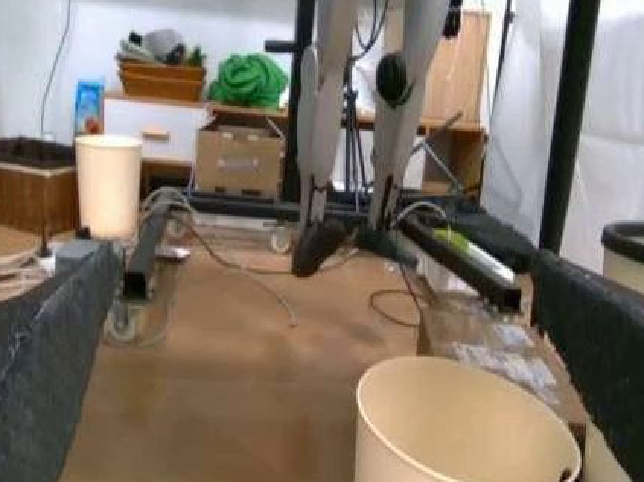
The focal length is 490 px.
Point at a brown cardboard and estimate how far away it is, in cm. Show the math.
Location: (239, 157)
Endpoints: (197, 155), (280, 164)
Size in the image = sqrt((280 - 197)^2 + (164 - 155)^2) = 83 px
True size: about 36.0 cm
Depth = focal length * true size / size in the image = 490 * 36.0 / 83 = 212.5 cm
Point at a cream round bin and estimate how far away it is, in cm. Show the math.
Location: (108, 160)
Endpoints: (78, 187), (137, 187)
Size in the image = 137 - 78 = 59 px
True size: about 21.5 cm
Depth = focal length * true size / size in the image = 490 * 21.5 / 59 = 178.6 cm
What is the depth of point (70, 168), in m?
1.896
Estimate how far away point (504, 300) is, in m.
1.314
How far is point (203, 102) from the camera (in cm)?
234.1
